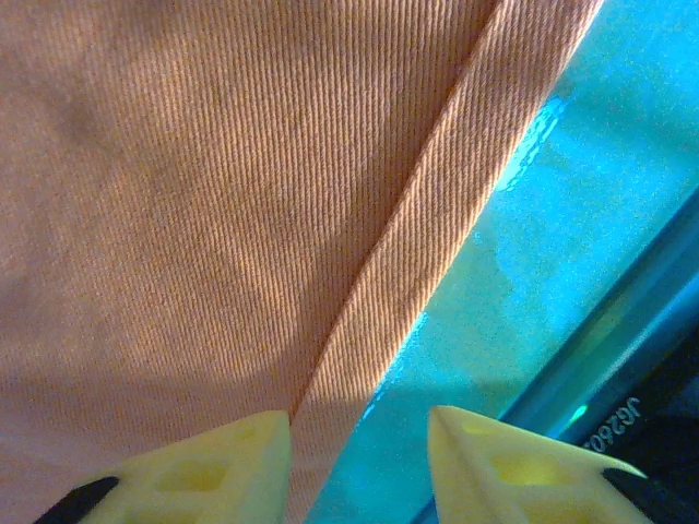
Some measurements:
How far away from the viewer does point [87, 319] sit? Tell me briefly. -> 117mm from the camera.
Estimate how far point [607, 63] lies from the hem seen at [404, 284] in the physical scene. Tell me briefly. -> 65mm or so.
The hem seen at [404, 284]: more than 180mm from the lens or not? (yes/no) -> no
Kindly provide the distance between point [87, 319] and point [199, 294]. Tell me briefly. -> My estimate is 34mm.
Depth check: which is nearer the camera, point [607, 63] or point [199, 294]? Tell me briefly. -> The nearer one is point [607, 63].
